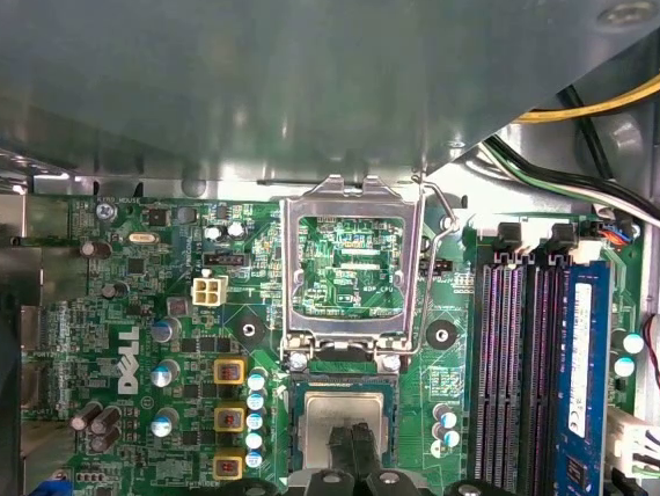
Question: Which of point (380, 352) and point (395, 475) is at the greater distance from the camera?
1) point (380, 352) 2) point (395, 475)
Answer: 1)

Question: 100mm: is point (244, 376) farther than that from the camera?
1) Yes 2) No
Answer: 1)

Question: Guess how far point (563, 430) is from the lens.
1) 171mm 2) 89mm
Answer: 1)

Question: Please tell me the depth of point (81, 434) as seen from the camera.
1) 175mm 2) 83mm
Answer: 1)

Question: Farther one, point (12, 123) or point (485, 96)?
1) point (485, 96) 2) point (12, 123)
Answer: 2)

Question: how far is it point (563, 430) to point (395, 475)
1) 98mm 2) 32mm 3) 56mm 4) 18mm
Answer: 1)

